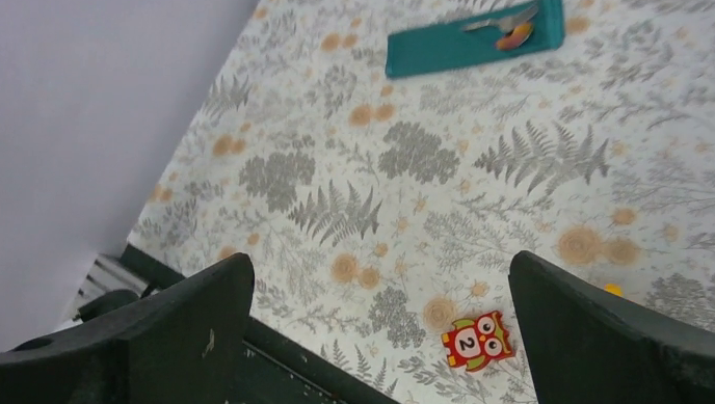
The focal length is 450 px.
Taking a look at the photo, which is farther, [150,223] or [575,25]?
[150,223]

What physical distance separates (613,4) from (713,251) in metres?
0.337

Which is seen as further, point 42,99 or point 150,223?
point 150,223

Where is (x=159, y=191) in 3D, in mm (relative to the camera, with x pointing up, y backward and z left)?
(19, -857, 367)

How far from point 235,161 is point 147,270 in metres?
0.243

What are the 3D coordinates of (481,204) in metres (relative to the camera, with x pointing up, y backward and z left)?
(-0.003, -0.543, -0.153)

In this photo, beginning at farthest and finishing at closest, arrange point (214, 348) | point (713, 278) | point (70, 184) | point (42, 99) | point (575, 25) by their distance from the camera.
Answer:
point (70, 184)
point (42, 99)
point (575, 25)
point (713, 278)
point (214, 348)

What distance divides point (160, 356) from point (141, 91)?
88.0 cm

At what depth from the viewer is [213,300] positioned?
0.116 metres

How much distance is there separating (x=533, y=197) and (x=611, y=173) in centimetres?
8.7

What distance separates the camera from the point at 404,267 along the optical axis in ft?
1.841

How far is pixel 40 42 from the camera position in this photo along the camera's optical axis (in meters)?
0.718

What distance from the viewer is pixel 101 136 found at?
0.821 m

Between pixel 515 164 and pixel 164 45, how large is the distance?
692 mm

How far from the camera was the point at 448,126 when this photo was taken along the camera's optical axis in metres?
0.608

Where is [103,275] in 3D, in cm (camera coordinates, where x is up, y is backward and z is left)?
(-13.5, -84.1, 46.2)

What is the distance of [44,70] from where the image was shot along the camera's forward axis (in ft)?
2.395

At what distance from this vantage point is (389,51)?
0.698 meters

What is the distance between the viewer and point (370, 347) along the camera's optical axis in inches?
21.43

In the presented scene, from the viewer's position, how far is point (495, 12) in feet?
2.092

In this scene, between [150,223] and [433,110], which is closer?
[433,110]

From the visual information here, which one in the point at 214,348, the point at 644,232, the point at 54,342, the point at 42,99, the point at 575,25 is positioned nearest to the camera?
the point at 54,342

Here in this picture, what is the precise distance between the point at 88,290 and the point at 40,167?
0.235m
